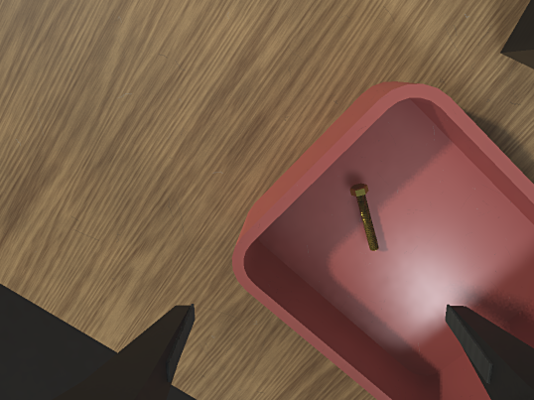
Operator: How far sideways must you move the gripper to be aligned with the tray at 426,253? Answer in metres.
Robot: About 0.079 metres to the right.
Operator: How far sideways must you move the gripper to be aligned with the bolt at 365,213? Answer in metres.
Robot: About 0.038 metres to the right.
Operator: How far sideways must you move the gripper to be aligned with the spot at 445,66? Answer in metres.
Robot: About 0.080 metres to the right.
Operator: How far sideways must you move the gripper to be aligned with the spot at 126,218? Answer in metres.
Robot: About 0.116 metres to the left.
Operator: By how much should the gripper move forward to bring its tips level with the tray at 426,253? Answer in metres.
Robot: Approximately 0.113 metres.
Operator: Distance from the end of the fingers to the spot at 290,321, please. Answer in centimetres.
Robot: About 9.4 centimetres.
